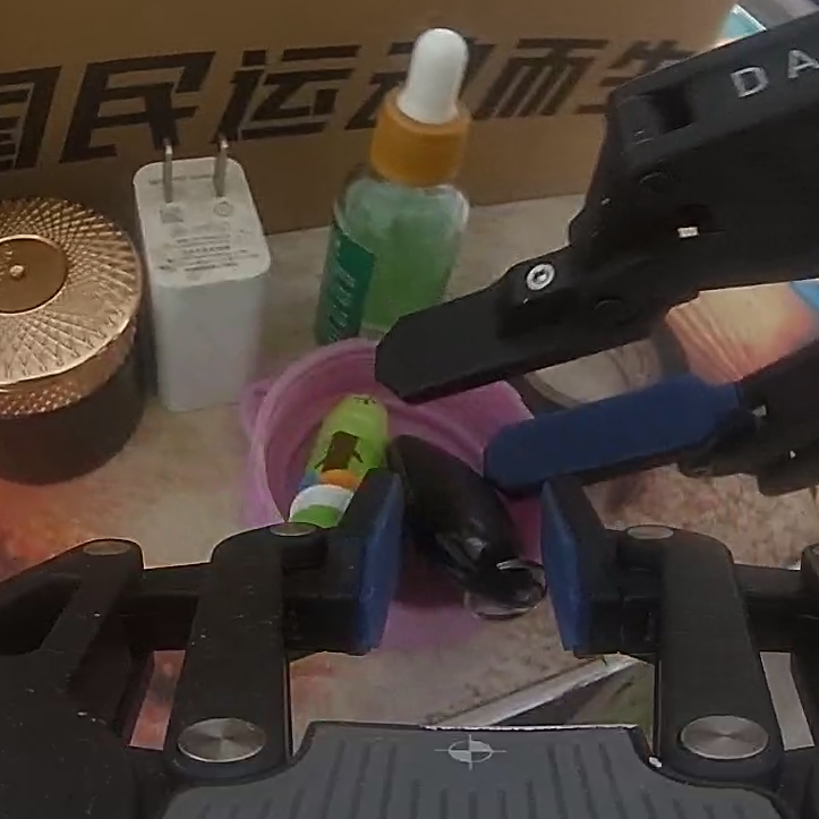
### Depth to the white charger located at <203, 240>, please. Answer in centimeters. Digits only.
17.5

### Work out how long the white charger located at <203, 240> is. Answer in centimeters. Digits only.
5.8

